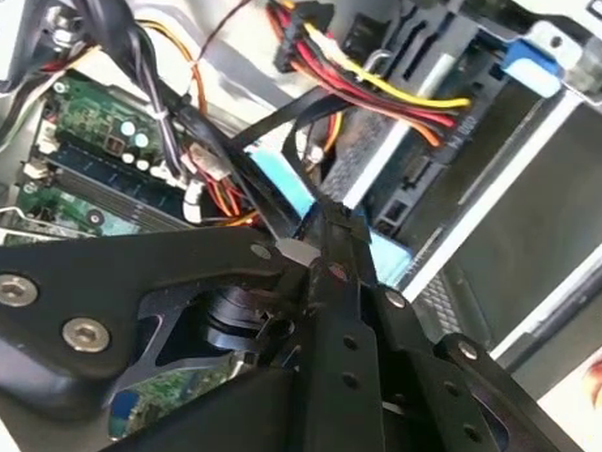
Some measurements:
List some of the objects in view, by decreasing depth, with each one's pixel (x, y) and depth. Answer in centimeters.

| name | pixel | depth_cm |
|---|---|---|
| green circuit board | [157, 396] | 42.9 |
| green circuit board | [45, 204] | 33.2 |
| green circuit board | [102, 118] | 30.4 |
| blue plastic latch | [524, 63] | 14.7 |

